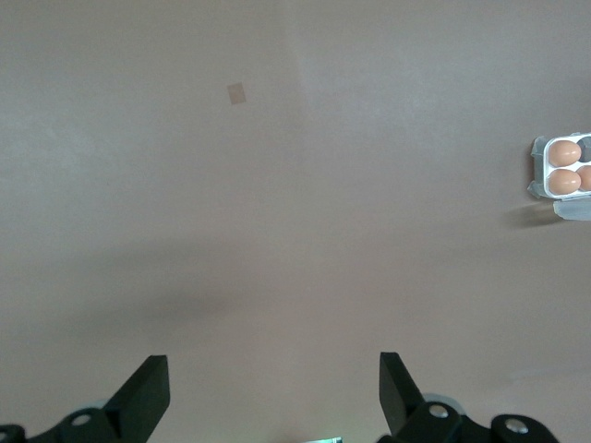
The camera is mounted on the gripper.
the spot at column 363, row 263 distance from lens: 61.6 centimeters
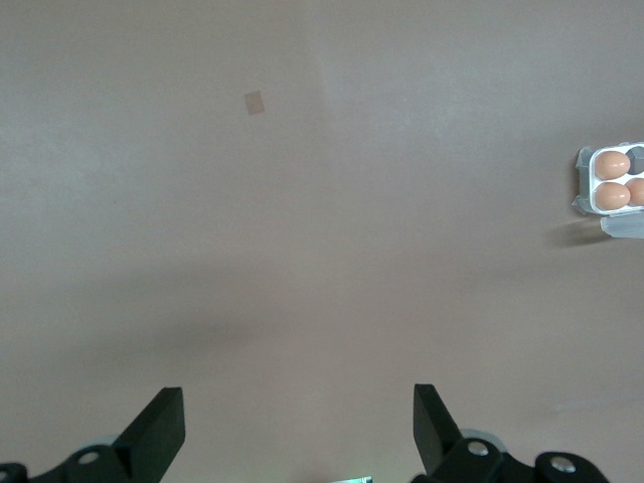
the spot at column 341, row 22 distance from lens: 54.7 centimeters
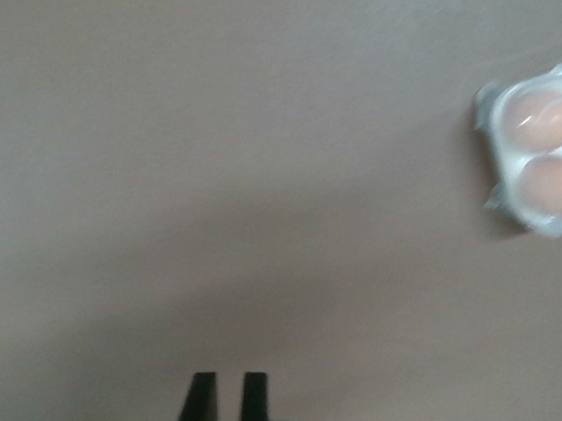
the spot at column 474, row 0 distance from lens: 34.7 centimeters
